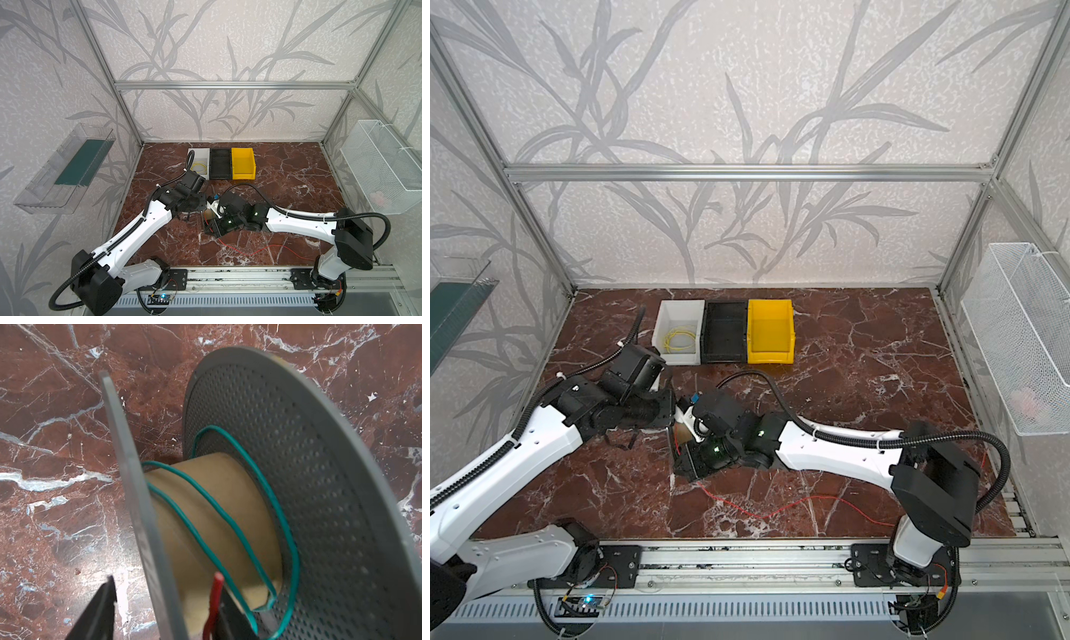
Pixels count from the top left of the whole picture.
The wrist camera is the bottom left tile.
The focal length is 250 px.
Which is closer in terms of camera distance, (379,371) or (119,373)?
(119,373)

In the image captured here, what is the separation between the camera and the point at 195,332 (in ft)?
0.807

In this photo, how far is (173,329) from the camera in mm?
237

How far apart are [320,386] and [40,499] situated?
1.067 feet

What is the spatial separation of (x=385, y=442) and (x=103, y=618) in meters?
0.383

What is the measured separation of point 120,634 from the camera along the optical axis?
0.813ft

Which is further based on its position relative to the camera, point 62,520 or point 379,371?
point 379,371

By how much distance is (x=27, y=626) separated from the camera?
212 mm

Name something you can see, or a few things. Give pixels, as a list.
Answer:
- grey perforated spool (325, 504)
- red cable (216, 592)
- green cable (297, 566)

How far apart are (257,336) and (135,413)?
0.516ft

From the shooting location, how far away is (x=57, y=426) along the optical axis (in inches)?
8.03

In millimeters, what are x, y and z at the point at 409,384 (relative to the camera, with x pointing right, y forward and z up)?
(248, 363, 120)

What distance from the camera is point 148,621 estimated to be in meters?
0.258

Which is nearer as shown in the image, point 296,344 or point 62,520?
point 62,520

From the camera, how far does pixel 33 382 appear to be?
0.192 metres

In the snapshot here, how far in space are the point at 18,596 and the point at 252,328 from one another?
1.134 ft

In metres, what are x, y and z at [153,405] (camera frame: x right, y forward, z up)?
(-0.059, 0.237, 0.072)

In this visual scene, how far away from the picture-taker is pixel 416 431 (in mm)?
374
